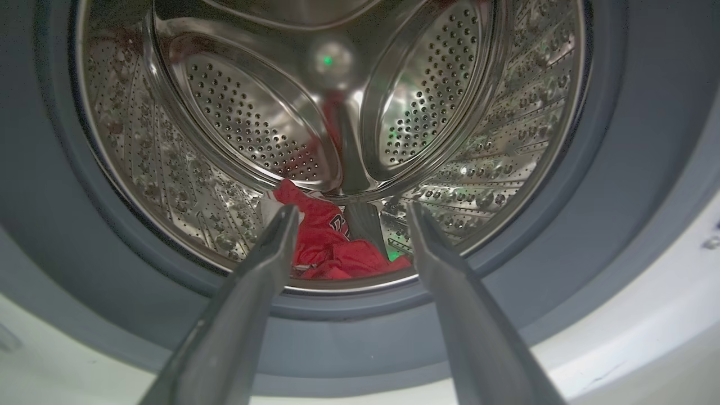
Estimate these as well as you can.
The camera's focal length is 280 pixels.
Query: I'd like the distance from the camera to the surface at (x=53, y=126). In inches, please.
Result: Approximately 5.0 in.
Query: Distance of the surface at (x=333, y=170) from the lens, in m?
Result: The camera is 0.537 m from the surface at (x=333, y=170).
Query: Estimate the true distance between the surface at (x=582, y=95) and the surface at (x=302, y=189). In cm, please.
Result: About 46.9 cm, straight-line.
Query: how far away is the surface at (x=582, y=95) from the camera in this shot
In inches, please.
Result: Maybe 6.2 in.
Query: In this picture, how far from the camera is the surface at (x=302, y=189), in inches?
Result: About 21.8 in from the camera.
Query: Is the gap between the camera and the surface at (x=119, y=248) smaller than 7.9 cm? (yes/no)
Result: no
